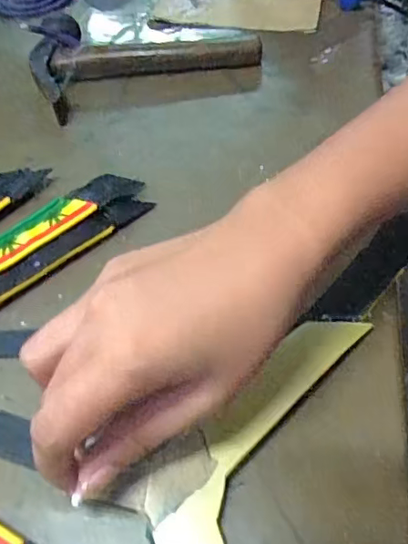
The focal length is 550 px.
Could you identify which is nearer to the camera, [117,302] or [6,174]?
[117,302]

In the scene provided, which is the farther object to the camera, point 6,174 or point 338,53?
point 338,53

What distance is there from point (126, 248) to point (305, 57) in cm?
24.0

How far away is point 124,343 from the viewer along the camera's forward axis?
0.643ft

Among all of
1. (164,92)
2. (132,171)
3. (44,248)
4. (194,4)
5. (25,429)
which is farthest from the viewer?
(194,4)

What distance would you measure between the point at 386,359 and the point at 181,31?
382 mm

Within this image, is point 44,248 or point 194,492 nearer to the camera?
point 194,492

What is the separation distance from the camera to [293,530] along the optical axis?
0.228m

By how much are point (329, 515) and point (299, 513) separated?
0.042 feet

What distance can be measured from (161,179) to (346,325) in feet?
0.538

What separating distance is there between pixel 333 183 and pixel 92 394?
12.8 centimetres

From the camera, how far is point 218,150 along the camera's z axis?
0.387 m

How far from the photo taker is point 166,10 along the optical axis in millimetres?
529

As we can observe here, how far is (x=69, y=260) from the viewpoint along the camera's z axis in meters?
0.329

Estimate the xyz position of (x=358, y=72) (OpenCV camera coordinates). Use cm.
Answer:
(12.7, -16.4, 43.6)

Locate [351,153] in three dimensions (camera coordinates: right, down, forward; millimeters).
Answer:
(66, -53, 240)

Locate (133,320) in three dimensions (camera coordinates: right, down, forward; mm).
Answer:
(-25, 17, 199)

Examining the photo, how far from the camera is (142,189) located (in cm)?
36.6

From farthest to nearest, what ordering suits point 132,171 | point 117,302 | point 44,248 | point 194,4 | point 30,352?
point 194,4 > point 132,171 > point 44,248 > point 30,352 > point 117,302

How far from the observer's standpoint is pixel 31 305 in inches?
12.34

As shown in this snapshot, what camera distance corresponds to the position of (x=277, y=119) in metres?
0.405

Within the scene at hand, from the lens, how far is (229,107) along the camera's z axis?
41.6cm
